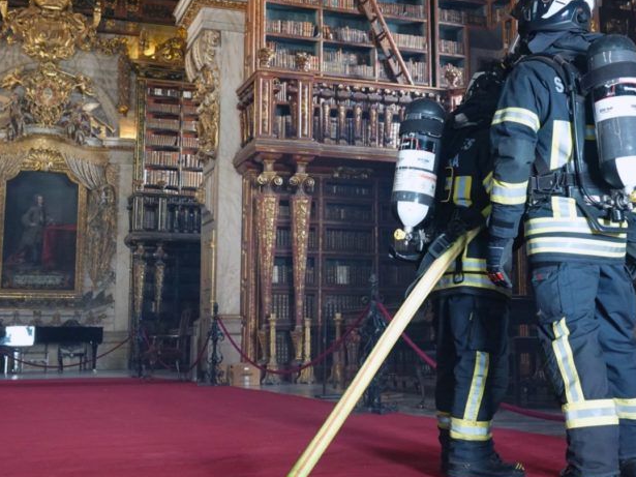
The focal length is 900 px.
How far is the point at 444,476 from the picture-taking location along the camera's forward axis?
362cm

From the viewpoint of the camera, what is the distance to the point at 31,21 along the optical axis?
56.0ft

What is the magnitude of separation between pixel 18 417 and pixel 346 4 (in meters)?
7.54

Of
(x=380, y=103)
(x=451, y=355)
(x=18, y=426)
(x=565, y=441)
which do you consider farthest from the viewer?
(x=380, y=103)

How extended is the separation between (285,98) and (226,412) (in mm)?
5131

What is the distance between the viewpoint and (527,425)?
5910mm

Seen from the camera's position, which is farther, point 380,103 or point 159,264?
point 159,264

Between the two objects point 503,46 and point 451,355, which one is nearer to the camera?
point 451,355

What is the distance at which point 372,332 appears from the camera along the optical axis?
691 cm

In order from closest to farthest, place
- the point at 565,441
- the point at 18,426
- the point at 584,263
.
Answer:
the point at 584,263 < the point at 565,441 < the point at 18,426

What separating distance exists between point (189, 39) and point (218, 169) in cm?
198

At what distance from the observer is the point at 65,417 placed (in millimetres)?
6913

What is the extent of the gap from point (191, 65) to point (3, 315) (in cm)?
670

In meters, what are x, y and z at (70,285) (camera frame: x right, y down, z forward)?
(-4.57, 0.86, 17.21)

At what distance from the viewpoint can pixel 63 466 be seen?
416cm

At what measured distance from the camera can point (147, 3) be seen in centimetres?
1792

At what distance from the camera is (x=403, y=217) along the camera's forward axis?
3758 millimetres

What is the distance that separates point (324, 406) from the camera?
769 centimetres

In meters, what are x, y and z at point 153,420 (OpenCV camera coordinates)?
(-1.15, 1.28, 6.51)

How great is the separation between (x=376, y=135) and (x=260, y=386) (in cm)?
345

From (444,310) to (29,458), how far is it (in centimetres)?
215

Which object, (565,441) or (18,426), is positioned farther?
(18,426)

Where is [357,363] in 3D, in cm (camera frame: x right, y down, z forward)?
(45, 141, 1027)
